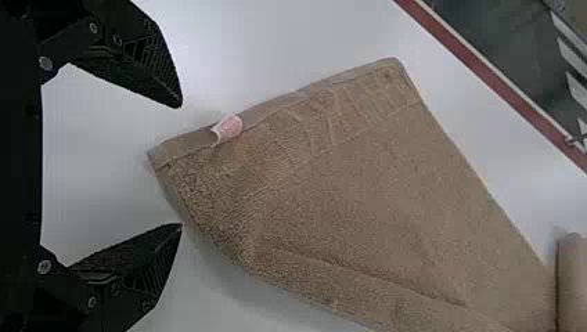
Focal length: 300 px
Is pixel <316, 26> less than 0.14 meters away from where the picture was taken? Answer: no
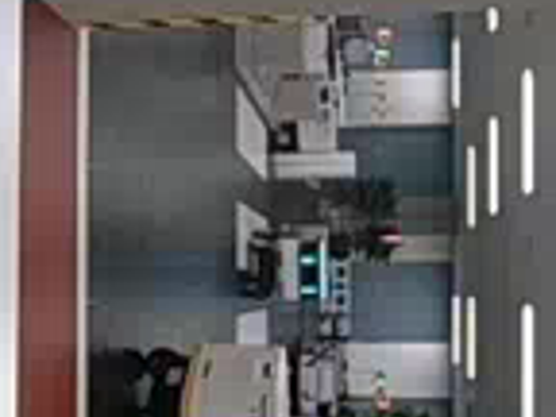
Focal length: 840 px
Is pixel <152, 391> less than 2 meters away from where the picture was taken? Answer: no
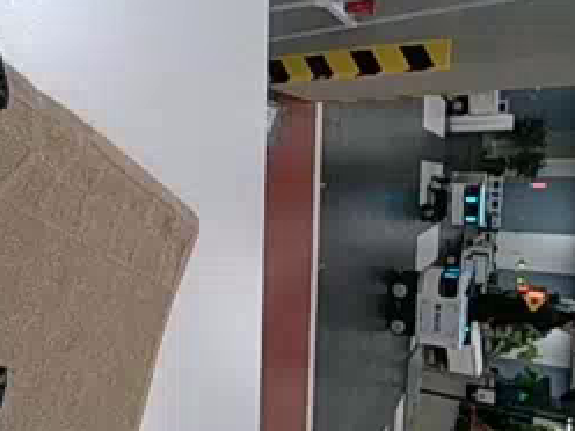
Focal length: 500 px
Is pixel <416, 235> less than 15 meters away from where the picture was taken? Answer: yes
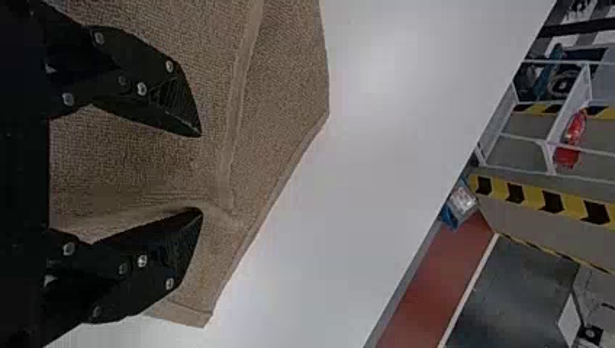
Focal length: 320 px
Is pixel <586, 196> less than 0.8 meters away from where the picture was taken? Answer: no
